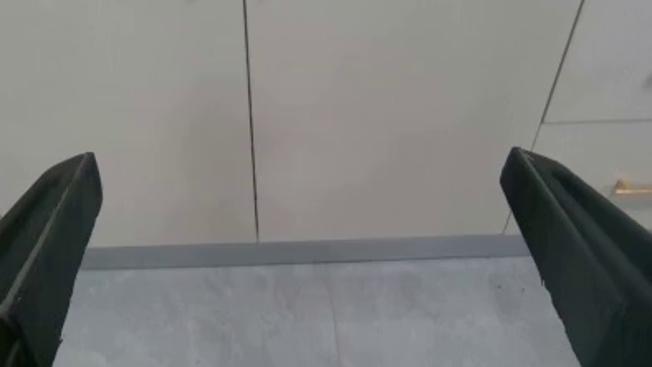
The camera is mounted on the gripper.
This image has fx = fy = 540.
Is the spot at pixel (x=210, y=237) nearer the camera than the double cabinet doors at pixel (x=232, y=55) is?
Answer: No.
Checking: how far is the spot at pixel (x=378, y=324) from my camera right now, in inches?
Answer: 37.6in.
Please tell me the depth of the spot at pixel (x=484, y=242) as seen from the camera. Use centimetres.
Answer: 105.5cm.
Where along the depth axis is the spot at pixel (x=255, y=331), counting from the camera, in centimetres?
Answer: 93.2cm.
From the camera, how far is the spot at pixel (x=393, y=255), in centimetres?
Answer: 106.6cm.
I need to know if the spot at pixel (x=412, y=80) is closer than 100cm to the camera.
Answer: Yes.
